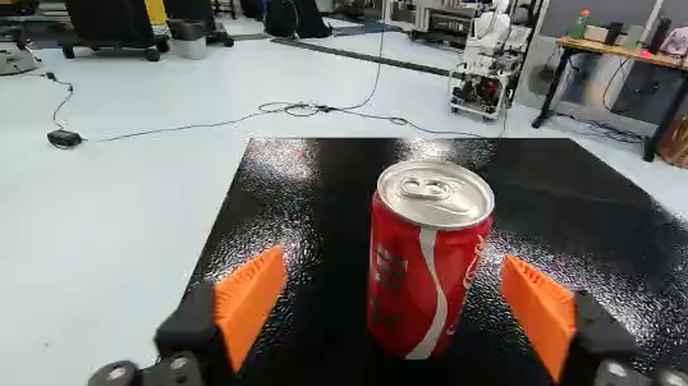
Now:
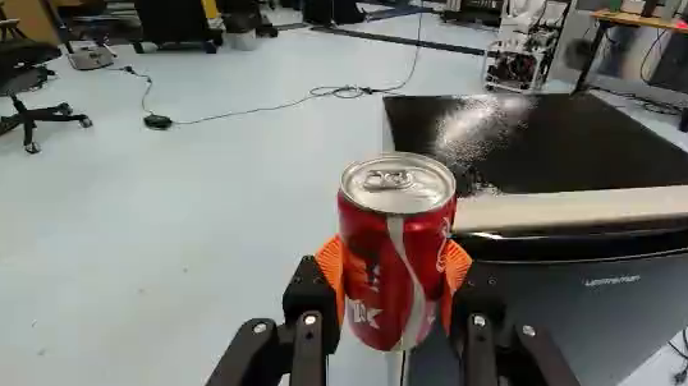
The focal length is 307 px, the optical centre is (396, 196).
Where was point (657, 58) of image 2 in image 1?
[620, 86]
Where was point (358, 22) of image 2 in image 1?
[324, 37]
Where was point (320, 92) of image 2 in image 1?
[270, 109]
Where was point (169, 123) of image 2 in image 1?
[78, 140]
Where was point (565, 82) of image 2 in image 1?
[530, 107]
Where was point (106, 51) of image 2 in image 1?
[28, 55]
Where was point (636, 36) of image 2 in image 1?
[598, 63]
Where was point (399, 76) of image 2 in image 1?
[361, 94]
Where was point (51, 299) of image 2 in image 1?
out of view
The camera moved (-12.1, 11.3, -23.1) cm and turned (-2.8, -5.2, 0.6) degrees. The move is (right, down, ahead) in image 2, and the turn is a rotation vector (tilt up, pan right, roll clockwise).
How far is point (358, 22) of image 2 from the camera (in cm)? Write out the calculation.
In image 1: (324, 37)
Lens distortion: small
Corrected for the turn = (324, 37) rotated by (2.8, 5.2, -0.6) degrees = (350, 21)
Shift in x = 350 − 358 = -8 px, too small to triangulate
Estimated depth ≈ 537.5 cm
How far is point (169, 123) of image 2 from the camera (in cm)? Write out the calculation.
In image 1: (78, 140)
Lens distortion: too large to triangulate
Estimated depth ≈ 214.8 cm
